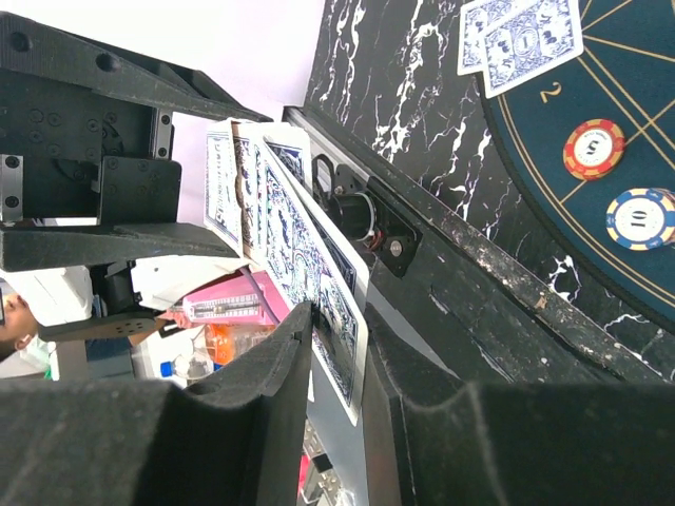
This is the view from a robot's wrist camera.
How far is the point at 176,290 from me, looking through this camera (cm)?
51.4 centimeters

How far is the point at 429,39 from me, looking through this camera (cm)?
44.6 centimeters

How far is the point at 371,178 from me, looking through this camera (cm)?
56.5 centimeters

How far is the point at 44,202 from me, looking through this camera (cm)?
22.4 centimeters

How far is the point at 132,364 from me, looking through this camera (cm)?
243.8 centimeters

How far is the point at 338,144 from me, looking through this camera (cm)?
62.5 centimeters

